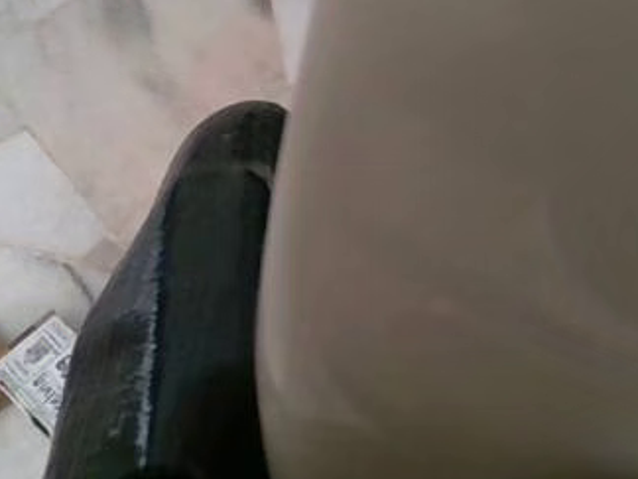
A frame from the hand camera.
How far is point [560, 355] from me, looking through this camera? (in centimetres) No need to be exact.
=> It's about 7cm away.
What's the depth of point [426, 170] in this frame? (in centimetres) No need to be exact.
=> I'd say 6cm.
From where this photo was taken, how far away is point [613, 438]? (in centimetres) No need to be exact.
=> 7cm.
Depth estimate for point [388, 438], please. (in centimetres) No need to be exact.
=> Around 7cm.
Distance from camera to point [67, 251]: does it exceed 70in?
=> No
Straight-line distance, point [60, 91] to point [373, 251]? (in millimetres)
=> I get 949mm.
